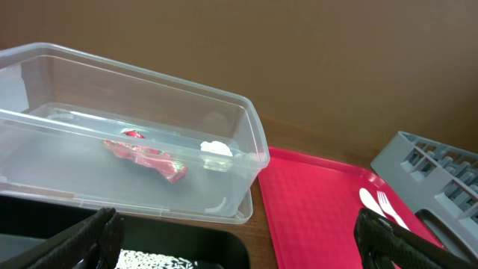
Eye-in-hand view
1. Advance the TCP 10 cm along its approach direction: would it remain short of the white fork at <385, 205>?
yes
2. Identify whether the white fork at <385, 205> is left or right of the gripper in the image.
right
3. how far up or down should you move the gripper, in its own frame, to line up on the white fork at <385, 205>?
down 23.8 cm
